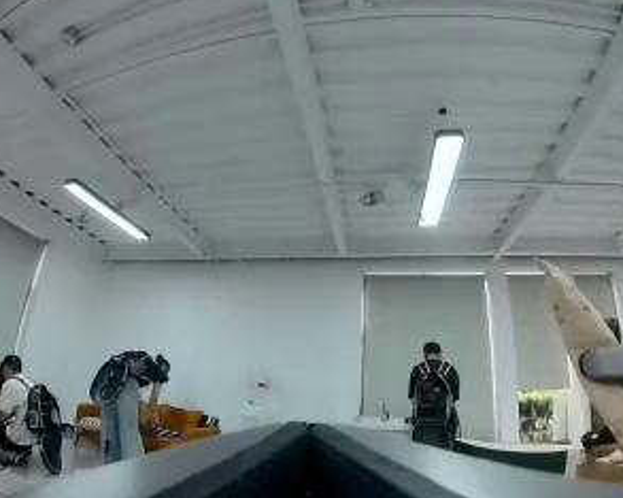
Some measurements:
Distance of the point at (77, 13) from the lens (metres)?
Looks like 1.414 m.

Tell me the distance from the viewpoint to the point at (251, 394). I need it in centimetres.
Roughly 319.3 cm.

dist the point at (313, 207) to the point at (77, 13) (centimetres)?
About 253.5 cm.

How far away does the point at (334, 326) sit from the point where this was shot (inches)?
Close to 145.9 in.

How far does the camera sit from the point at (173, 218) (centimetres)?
Roughly 347.4 cm from the viewpoint.

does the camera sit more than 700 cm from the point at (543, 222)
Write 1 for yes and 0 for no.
0

